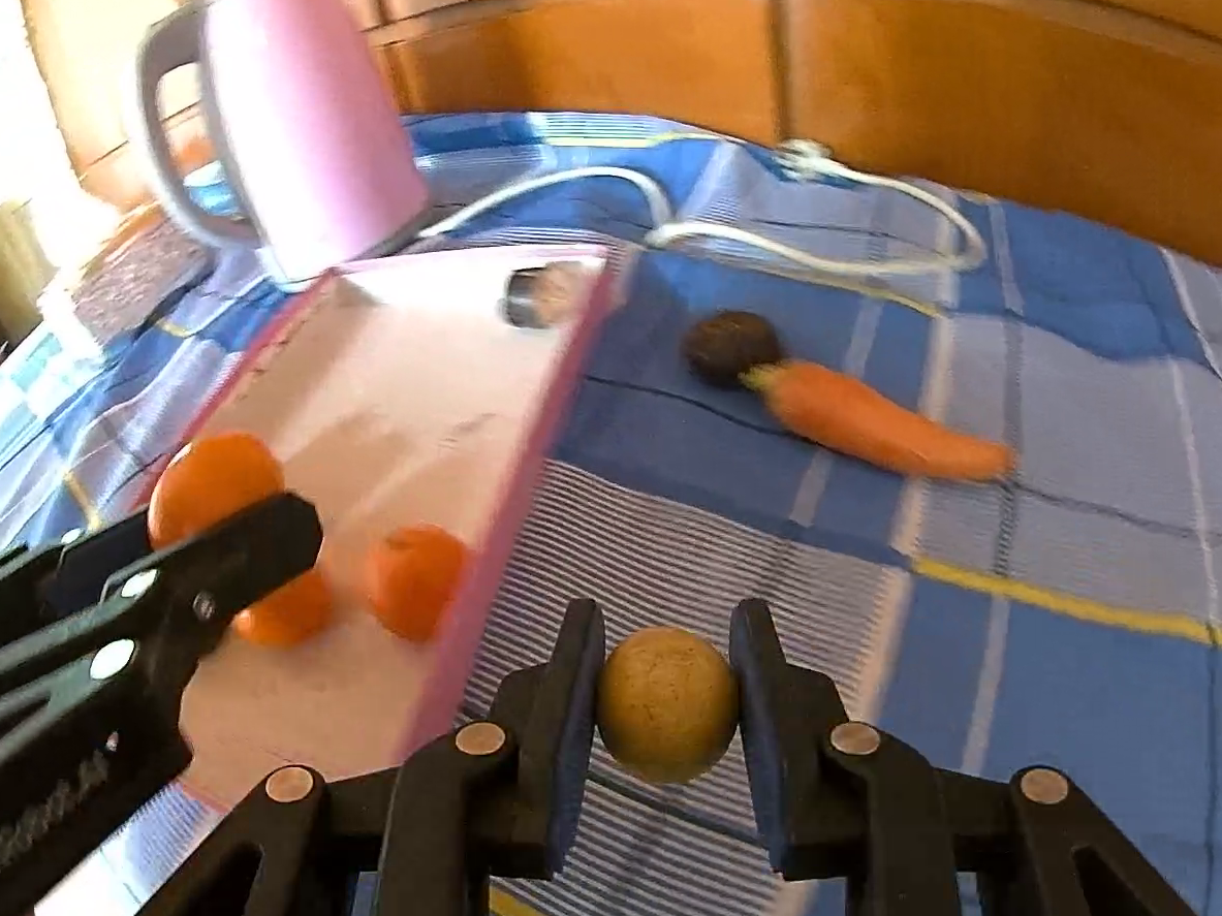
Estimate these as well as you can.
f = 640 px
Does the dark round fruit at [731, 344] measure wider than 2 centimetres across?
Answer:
Yep.
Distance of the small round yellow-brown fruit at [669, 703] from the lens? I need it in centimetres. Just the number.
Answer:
9.5
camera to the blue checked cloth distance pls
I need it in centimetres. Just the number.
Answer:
19.3
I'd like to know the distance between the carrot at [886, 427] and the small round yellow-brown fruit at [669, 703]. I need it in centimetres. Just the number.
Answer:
16.7
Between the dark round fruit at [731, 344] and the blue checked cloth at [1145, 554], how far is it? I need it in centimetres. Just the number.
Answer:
19.7
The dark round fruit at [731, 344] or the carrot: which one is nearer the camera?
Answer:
carrot
